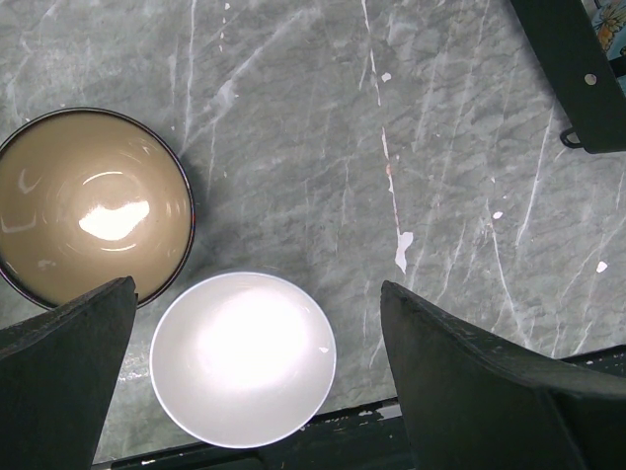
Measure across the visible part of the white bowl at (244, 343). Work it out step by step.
Actual span ≈ 11.7 cm
Opposite edges: (150, 359), (335, 359)
Span in pixels = 335 - 150 = 185 px
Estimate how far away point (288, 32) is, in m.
0.311
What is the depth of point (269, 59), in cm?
31.2
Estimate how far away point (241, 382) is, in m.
0.311
